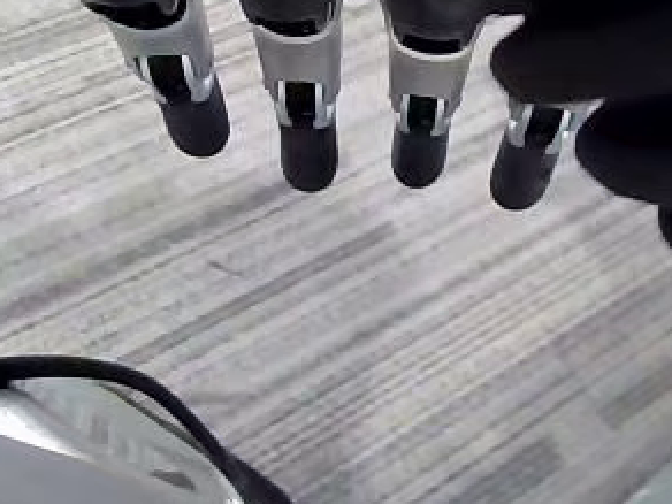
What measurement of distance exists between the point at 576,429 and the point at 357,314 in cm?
19.4

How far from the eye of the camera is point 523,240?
0.561 meters

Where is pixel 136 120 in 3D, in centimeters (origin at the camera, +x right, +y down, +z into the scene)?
(-14.5, -9.9, 56.3)

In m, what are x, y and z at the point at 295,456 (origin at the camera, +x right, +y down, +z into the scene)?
(-0.026, 0.144, 0.502)

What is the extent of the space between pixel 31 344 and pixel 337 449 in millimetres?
215

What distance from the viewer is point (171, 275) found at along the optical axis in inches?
20.98

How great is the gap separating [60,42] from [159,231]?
165 millimetres

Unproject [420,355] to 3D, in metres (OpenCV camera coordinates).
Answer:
(0.065, 0.079, 0.528)

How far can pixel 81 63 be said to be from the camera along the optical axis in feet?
1.878

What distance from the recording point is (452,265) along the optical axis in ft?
1.805

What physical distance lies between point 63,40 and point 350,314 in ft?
0.981

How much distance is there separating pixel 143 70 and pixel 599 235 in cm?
49.9

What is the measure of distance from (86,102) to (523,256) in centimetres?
35.4

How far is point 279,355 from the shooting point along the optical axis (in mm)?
522

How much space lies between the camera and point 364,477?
50.1cm

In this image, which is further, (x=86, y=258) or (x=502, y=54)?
(x=86, y=258)

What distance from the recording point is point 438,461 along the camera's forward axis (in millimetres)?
507

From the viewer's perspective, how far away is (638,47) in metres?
0.055

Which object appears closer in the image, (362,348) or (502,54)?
(502,54)

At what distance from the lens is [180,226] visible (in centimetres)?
54.3

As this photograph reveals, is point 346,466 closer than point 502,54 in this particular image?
No
